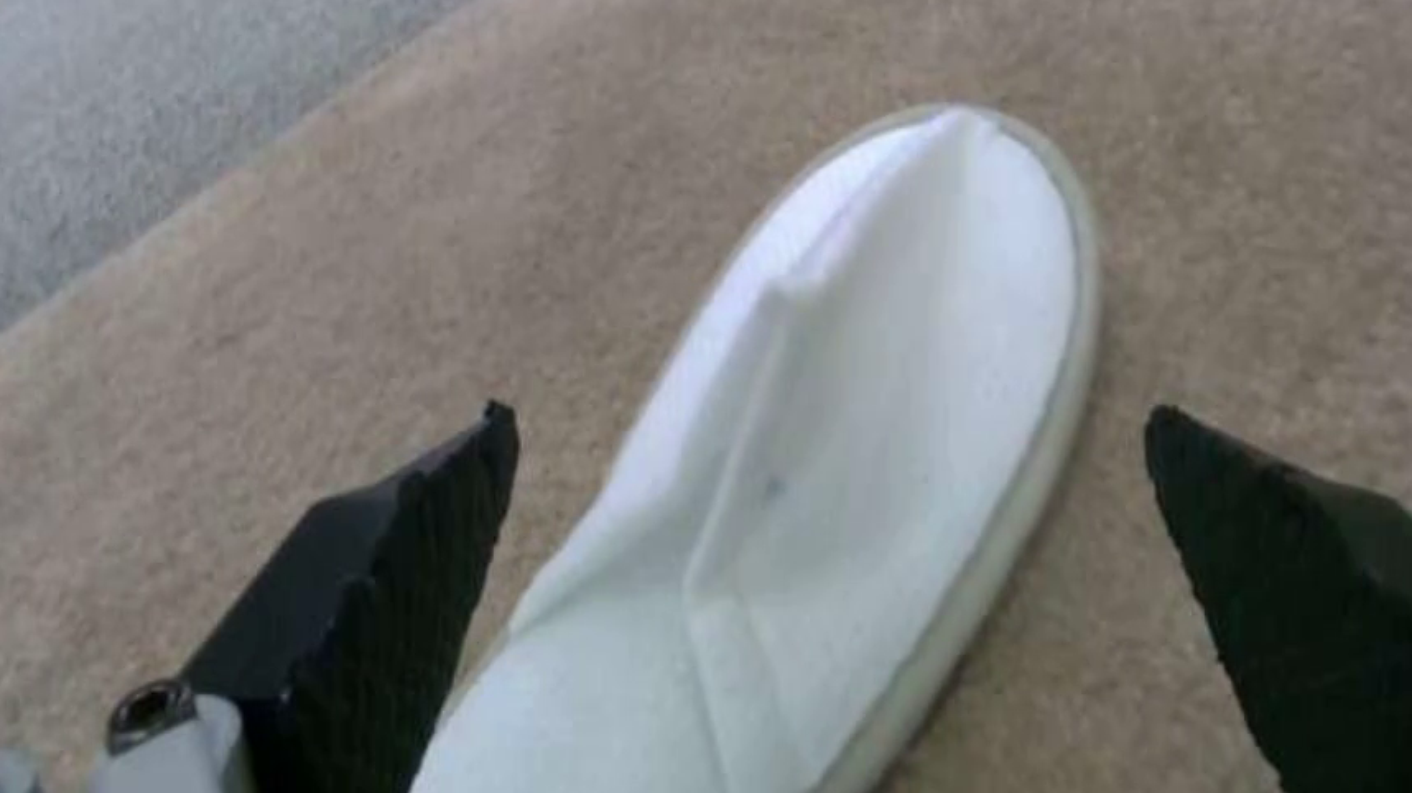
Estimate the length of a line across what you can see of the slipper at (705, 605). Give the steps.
Real size: about 8.5 cm
Edges: (576, 526), (910, 733)
Apparent size = sqrt((910 - 576)^2 + (733 - 526)^2) = 393 px
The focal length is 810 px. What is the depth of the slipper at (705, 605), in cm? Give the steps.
Distance = focal length * real size / apparent size = 810 * 8.5 / 393 = 17.5 cm
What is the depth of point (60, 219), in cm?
56.6
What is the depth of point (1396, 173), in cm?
20.8
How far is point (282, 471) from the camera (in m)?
0.284
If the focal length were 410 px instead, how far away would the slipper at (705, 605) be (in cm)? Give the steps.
Distance = focal length * real size / apparent size = 410 * 8.5 / 393 = 8.9 cm
